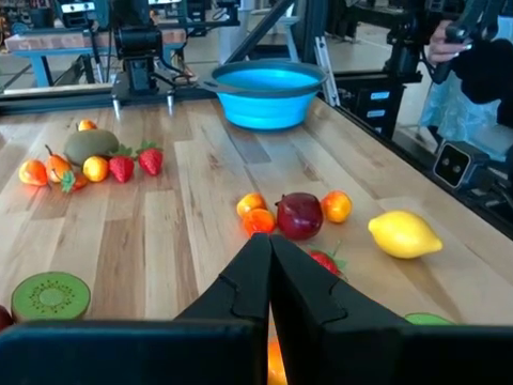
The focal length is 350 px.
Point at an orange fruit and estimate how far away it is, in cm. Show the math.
Location: (337, 204)
Opposite edges: (326, 196), (346, 216)
Size in the image = sqrt((346 - 326)**2 + (216 - 196)**2) = 28 px
Physical size ~ 3.0 cm
Distance from the camera = focal length * physical size / size in the image = 350 * 3.0 / 28 = 37.5 cm
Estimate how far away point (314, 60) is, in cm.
74.9
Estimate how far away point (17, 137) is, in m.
0.59
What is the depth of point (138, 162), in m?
0.48
